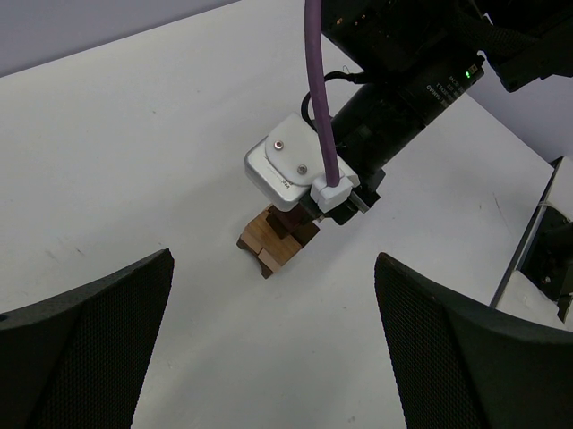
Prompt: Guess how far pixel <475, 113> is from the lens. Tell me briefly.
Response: The distance between the lens and pixel <475, 113> is 76.0 centimeters.

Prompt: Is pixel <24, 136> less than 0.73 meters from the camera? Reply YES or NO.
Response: YES

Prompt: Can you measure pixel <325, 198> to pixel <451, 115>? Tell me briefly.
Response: Measured point to point, pixel <325, 198> and pixel <451, 115> are 65.8 centimeters apart.

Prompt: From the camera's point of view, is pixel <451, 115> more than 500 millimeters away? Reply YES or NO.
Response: YES

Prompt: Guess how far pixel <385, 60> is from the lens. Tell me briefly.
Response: From where the picture was taken, pixel <385, 60> is about 21.2 centimeters away.

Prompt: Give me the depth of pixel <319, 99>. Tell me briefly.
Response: The estimated depth of pixel <319, 99> from the camera is 15.7 centimeters.

